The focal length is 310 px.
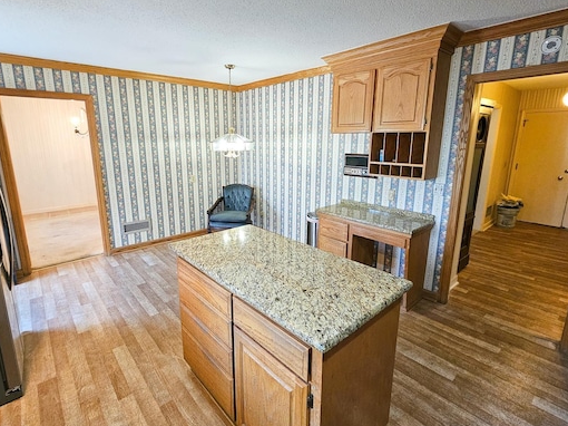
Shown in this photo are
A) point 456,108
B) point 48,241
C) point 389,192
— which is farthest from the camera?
point 48,241

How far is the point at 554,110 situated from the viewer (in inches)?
222

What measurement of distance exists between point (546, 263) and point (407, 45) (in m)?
3.58

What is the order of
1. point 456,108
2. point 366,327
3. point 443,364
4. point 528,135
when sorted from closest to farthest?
1. point 366,327
2. point 443,364
3. point 456,108
4. point 528,135

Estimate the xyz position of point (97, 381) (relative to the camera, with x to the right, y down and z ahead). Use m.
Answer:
(-1.32, 1.18, 2.11)

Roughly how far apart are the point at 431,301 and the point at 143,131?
430 centimetres

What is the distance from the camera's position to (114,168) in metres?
4.18

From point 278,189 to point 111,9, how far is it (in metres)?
3.17

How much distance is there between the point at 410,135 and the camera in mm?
3121

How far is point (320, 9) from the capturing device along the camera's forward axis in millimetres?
2175

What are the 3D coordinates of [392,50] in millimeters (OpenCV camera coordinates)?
(992, -1496, 2875)

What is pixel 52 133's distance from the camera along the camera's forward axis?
652 centimetres

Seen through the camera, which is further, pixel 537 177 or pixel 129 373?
pixel 537 177

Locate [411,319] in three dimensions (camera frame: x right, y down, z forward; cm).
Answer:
(119, 100, 295)

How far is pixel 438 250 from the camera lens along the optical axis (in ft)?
10.4

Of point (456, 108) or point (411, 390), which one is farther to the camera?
point (456, 108)

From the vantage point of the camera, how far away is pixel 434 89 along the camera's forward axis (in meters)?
2.74

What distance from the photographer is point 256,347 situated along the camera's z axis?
4.63ft

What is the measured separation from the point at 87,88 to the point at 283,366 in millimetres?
4189

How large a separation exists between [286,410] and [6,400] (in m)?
1.94

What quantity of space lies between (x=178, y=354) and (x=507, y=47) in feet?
11.8

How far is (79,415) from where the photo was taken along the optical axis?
1.85 m

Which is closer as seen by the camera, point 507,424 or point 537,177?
point 507,424
